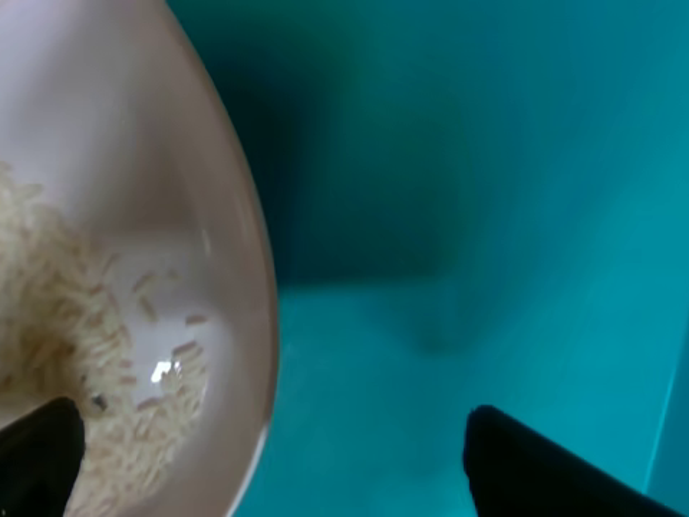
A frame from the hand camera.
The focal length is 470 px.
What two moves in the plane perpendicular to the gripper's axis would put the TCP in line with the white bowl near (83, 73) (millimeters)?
33 to the left; 66 up
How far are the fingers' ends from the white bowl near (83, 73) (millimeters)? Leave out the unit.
76
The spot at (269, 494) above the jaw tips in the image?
no
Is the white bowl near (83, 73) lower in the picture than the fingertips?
no
